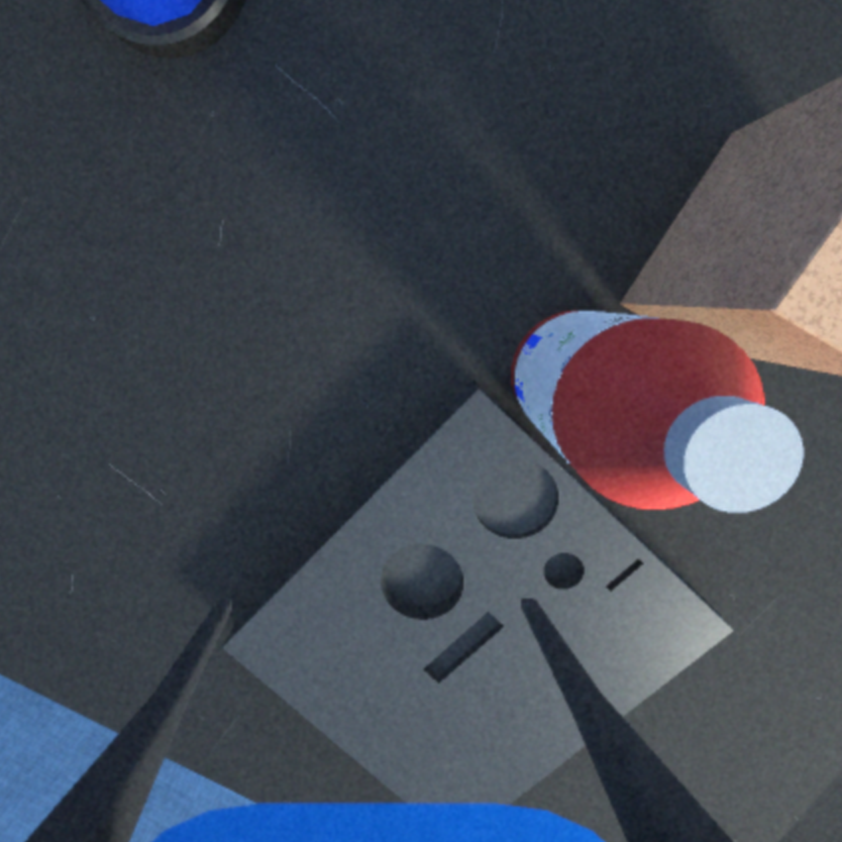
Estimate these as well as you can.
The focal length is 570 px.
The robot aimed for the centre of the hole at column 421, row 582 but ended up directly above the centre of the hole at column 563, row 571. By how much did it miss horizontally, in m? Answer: 0.078 meters
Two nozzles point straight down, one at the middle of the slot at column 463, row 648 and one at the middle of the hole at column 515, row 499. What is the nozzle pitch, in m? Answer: 0.095 meters
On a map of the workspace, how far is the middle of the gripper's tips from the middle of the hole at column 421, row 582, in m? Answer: 0.068 meters
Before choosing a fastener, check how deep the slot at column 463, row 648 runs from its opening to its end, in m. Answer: 0.007 meters
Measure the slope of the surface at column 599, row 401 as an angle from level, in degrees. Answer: 58°
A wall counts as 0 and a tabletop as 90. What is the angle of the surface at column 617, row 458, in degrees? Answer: 32°
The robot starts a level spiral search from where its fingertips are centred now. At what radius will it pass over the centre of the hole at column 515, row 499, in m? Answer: 0.067 meters
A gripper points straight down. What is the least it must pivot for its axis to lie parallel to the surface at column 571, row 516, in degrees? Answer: 90°
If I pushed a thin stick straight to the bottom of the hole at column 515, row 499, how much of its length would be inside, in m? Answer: 0.006 meters
